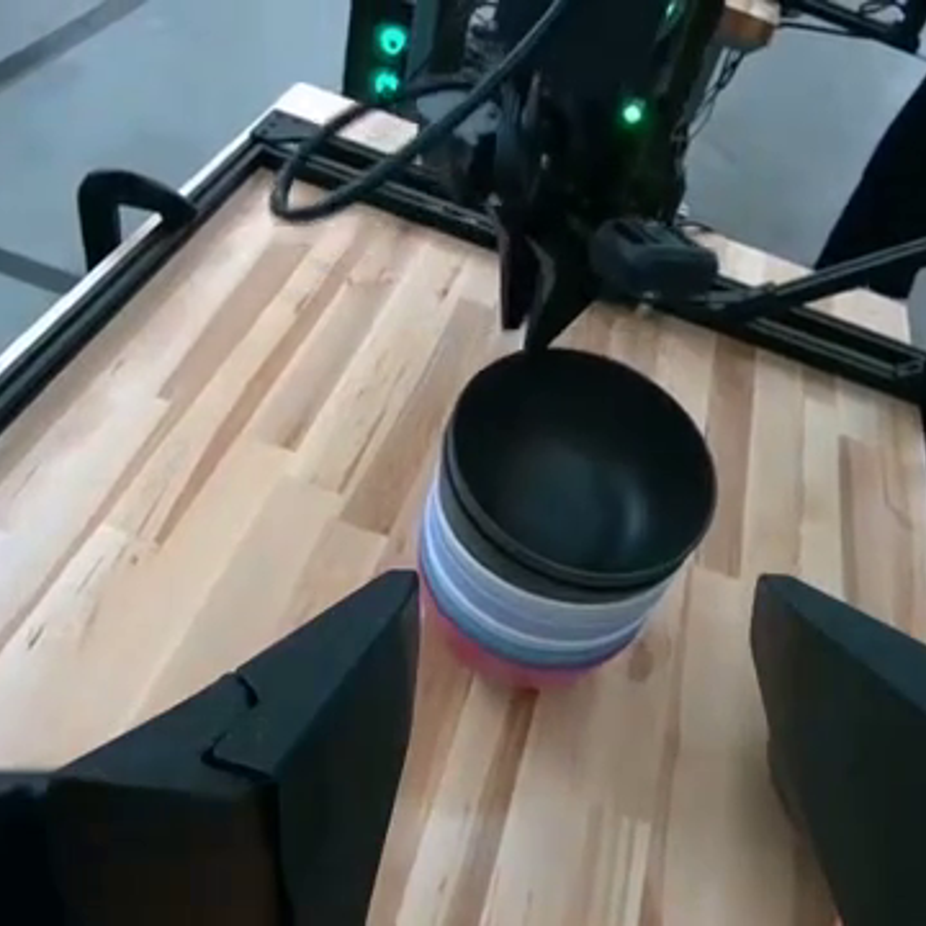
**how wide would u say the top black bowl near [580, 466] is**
13.9 centimeters

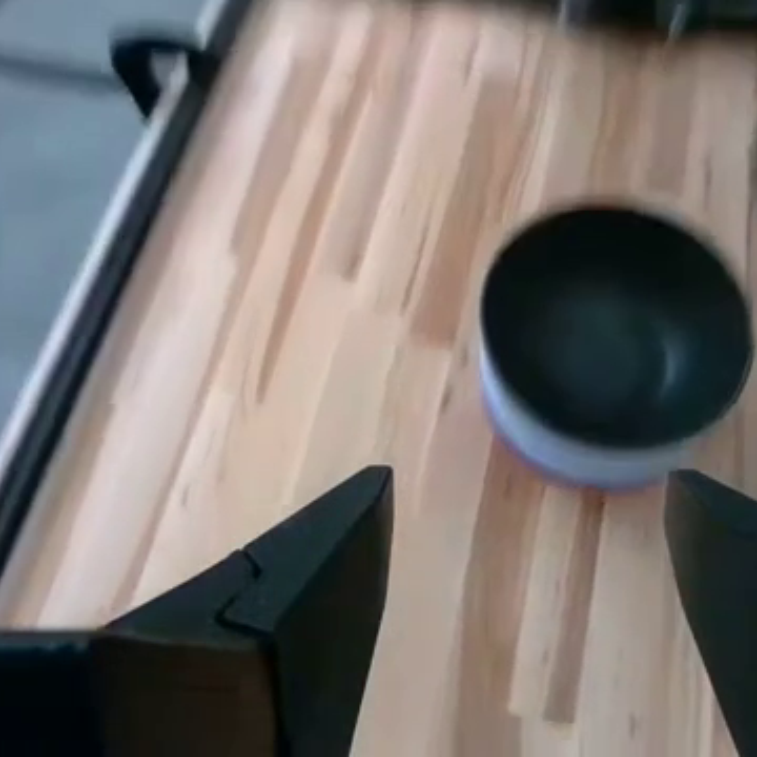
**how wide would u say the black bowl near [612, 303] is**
14.1 centimeters

